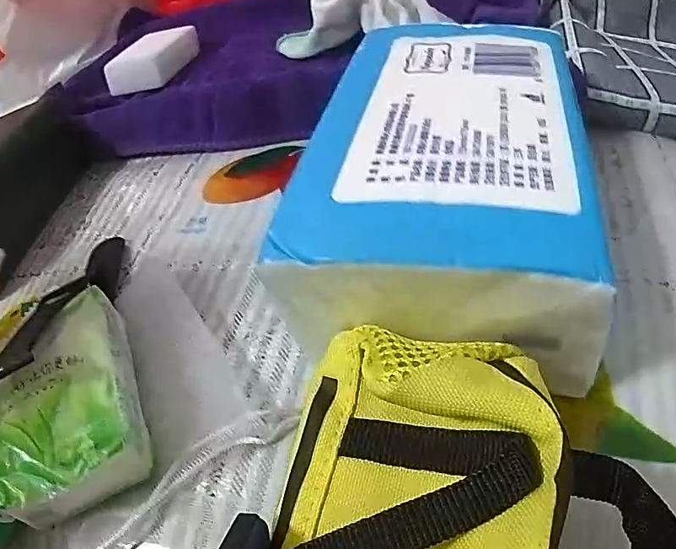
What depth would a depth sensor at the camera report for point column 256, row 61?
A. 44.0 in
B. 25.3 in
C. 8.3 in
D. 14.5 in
D.
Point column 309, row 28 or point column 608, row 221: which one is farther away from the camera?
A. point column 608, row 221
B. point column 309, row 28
B.
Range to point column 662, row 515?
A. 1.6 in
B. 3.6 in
B.
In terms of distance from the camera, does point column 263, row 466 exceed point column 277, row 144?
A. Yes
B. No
B.
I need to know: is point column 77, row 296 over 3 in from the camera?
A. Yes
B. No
A.
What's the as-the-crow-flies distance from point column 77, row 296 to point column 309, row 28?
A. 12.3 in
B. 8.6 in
A.
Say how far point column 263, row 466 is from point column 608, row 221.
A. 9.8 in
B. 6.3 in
B.
